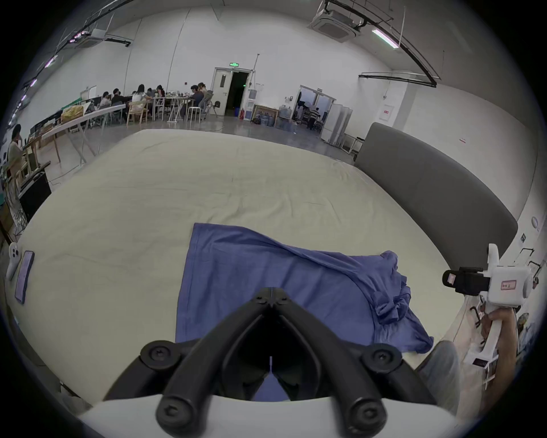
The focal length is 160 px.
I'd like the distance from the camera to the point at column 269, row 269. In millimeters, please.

approx. 314 mm

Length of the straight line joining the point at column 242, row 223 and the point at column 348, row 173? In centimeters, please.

approx. 101.5 cm

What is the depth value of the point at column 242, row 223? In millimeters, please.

approx. 402 mm

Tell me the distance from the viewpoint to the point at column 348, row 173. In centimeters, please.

approx. 110.3 cm

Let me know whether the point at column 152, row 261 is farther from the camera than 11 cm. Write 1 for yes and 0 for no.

1

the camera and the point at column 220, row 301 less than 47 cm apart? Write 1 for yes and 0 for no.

1

